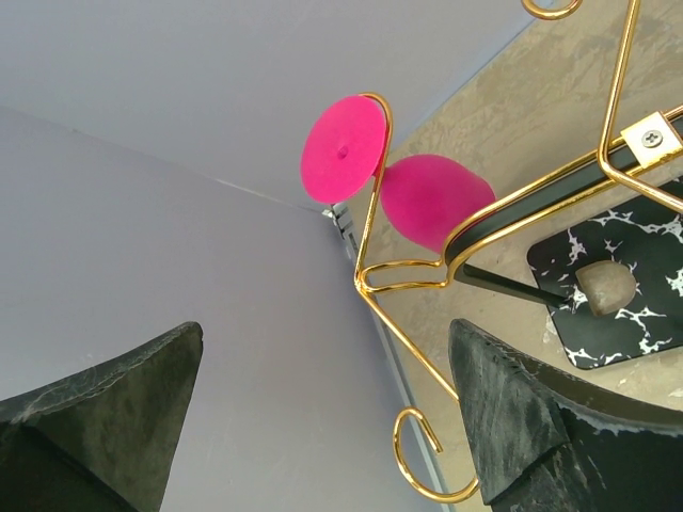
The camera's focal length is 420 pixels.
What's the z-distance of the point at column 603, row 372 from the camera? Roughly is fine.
41 cm.
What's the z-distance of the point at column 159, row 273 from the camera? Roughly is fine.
46 cm.
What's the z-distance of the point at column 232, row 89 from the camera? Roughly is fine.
50 cm.
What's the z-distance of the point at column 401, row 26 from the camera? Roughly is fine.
50 cm.
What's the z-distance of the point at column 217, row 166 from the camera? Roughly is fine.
60 cm.
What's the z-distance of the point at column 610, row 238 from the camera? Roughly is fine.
41 cm.
